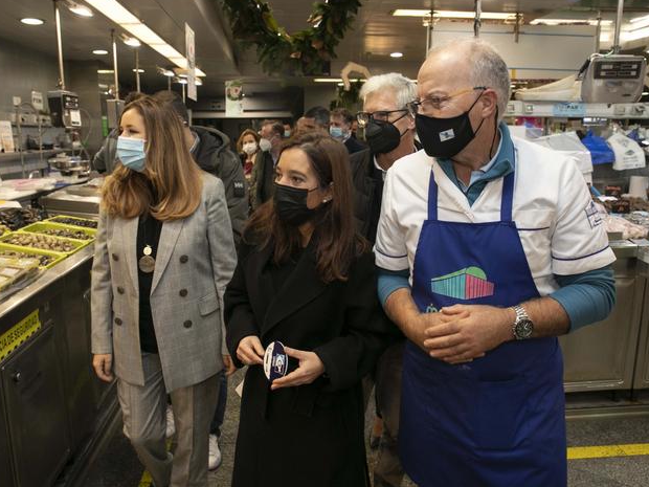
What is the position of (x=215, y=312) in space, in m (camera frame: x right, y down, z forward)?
(-0.45, 0.29, 2.25)

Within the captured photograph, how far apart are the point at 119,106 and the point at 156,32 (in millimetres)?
1330

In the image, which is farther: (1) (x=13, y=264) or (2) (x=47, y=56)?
(2) (x=47, y=56)

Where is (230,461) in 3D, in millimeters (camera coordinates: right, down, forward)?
(-500, 1162, 2907)

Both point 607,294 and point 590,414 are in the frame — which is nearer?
point 607,294

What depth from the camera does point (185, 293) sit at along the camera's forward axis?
2.13m

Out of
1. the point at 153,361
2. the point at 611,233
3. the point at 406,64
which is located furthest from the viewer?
the point at 406,64

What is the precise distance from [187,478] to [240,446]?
637 millimetres

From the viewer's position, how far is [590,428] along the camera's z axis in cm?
335

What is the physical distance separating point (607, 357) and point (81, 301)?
3172 mm

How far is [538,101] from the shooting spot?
14.0 feet

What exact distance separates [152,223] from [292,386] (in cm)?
92

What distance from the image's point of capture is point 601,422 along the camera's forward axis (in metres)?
3.43

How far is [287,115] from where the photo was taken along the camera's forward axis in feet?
60.2

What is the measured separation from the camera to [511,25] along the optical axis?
540 centimetres

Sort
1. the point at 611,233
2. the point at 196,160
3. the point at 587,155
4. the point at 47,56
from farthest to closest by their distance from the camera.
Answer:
the point at 47,56 → the point at 587,155 → the point at 611,233 → the point at 196,160

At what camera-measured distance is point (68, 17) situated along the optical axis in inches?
236

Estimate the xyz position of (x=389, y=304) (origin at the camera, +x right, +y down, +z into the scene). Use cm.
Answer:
(20, 18, 166)

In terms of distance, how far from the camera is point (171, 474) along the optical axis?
7.66 ft

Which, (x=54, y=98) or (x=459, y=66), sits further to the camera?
(x=54, y=98)

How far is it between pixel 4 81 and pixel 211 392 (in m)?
7.23

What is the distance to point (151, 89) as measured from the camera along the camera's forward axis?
632 inches

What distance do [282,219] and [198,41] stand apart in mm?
6700
